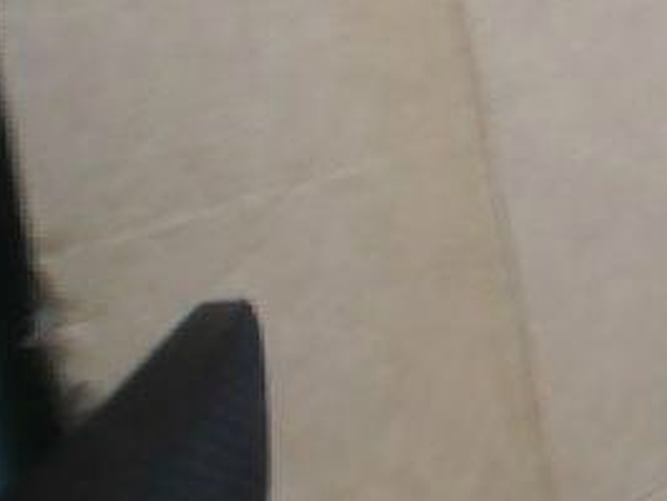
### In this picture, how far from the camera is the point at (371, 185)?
approximately 23.6 cm

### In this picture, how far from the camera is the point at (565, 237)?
approximately 26.3 cm

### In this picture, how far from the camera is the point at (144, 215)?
approximately 21.3 cm

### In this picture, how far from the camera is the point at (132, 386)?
approximately 10.3 cm

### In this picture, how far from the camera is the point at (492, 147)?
approximately 25.1 cm

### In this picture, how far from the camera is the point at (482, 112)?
approximately 24.9 cm

